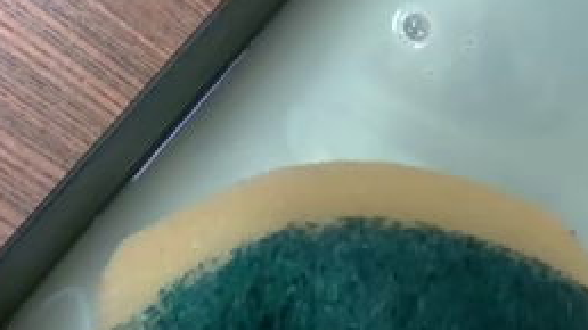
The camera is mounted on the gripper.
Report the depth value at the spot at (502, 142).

~19.3 cm.

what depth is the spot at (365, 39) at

~18.7 cm.

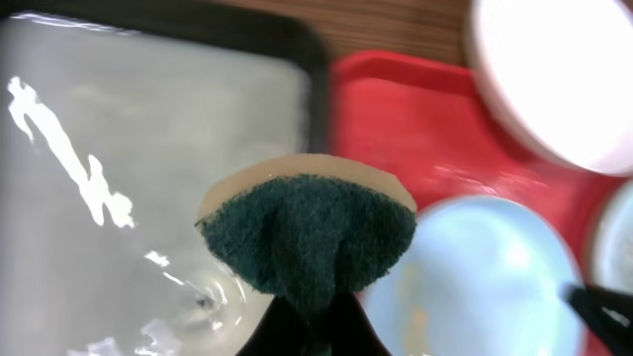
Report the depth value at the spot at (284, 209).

~7.8 cm.

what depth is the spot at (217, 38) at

~19.1 cm.

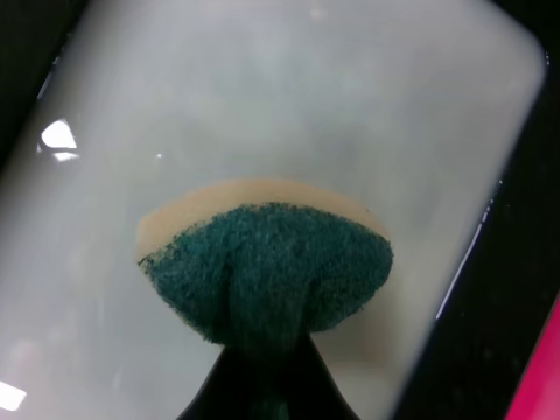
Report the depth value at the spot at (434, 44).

~15.4 cm.

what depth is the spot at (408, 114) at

~15.3 cm.

